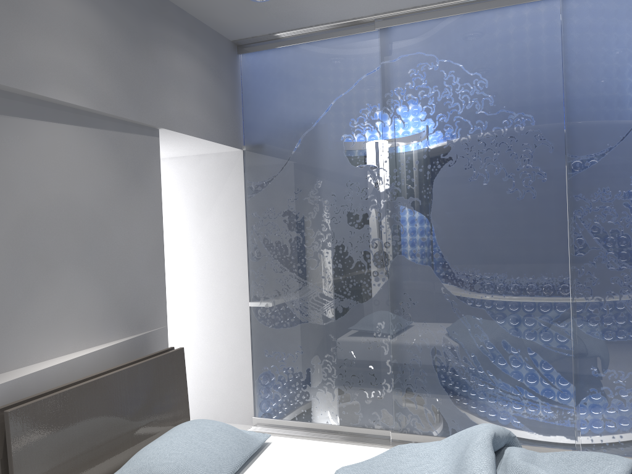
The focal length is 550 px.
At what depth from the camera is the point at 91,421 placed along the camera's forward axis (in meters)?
2.21

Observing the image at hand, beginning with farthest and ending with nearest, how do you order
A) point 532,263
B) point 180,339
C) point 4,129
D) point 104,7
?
point 180,339
point 532,263
point 104,7
point 4,129

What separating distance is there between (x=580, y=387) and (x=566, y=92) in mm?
1681

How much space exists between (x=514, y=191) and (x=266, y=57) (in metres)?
1.90

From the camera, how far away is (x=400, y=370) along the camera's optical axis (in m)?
3.52

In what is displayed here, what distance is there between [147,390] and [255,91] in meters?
2.22

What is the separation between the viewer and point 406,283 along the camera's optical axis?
11.5 ft

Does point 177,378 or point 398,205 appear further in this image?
point 398,205

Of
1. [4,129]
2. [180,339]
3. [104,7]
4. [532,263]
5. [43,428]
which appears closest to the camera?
[43,428]

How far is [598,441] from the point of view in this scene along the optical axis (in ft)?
10.2

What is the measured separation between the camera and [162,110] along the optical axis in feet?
9.97

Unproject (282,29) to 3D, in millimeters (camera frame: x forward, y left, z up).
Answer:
(3664, 225, 1386)

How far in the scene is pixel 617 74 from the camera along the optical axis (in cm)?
301

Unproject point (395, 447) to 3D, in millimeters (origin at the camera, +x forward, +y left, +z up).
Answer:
(2360, -345, -906)

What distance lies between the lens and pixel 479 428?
85.6 inches

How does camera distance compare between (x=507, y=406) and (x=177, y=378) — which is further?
(x=507, y=406)

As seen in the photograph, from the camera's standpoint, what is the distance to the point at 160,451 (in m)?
2.09

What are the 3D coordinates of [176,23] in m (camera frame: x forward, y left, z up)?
(3.19, 0.82, 1.24)

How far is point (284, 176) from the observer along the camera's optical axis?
381 cm

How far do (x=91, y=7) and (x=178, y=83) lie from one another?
721mm

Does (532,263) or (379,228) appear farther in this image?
(379,228)

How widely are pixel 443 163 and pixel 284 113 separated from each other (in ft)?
3.80

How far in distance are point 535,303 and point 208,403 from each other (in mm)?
2432
